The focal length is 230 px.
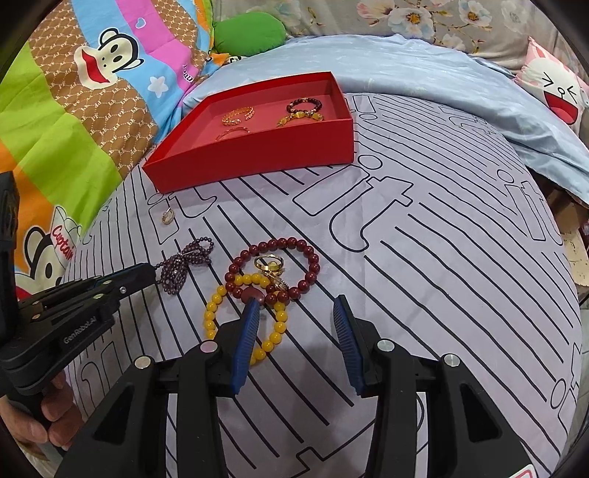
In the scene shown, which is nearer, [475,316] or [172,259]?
[475,316]

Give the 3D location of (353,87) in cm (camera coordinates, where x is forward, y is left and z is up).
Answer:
(33.0, -10.6, 29.1)

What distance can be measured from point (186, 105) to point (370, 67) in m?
0.439

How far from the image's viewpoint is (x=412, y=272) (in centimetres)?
14.2

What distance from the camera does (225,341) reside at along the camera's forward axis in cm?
8.4

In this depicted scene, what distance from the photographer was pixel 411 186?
0.605 ft

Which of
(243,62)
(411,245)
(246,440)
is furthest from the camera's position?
(243,62)

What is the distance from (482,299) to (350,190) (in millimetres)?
143

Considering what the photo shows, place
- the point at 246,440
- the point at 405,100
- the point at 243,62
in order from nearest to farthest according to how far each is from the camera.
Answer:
the point at 246,440
the point at 405,100
the point at 243,62

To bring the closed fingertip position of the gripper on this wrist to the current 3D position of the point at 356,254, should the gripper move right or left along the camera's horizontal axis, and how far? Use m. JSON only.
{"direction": "right", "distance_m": 0.042}

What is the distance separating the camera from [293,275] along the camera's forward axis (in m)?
0.160

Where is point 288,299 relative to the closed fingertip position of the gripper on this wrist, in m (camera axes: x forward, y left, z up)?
(0.014, 0.006, 0.004)

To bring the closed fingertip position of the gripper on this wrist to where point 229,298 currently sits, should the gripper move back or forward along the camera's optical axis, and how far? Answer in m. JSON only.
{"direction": "forward", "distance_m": 0.029}

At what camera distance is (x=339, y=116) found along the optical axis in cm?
25.6

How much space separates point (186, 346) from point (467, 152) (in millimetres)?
353

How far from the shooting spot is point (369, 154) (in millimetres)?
219

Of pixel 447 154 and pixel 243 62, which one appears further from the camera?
pixel 243 62

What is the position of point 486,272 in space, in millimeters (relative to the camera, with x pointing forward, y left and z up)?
(126, -143, -19)

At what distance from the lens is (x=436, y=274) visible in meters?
0.136

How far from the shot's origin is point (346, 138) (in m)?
0.188

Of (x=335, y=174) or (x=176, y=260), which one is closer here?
(x=176, y=260)

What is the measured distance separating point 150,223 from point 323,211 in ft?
0.648

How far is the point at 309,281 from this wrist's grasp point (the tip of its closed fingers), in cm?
2.6

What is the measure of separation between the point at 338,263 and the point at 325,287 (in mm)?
20

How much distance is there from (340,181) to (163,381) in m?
0.200

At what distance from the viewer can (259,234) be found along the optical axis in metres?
0.186

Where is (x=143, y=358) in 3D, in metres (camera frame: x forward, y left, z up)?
(0.064, 0.056, -0.041)
